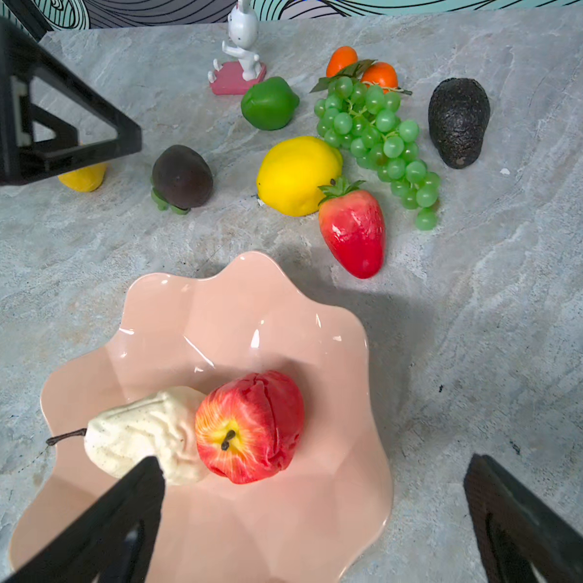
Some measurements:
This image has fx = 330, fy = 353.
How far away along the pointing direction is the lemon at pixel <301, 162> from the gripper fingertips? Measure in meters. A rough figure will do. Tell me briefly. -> Close to 0.26 m.
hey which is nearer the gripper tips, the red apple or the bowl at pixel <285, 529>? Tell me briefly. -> closer: the red apple
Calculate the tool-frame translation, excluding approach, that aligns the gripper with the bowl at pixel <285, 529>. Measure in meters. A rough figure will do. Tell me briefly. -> Move 0.02 m left and 0.15 m down.
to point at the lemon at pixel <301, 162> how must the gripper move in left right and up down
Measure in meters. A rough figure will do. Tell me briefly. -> About 0.01 m left and 0.05 m up.
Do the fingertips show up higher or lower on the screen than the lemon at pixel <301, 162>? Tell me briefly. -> In the 2D image, the fingertips appear lower than the lemon at pixel <301, 162>.
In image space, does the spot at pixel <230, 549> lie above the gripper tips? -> No.
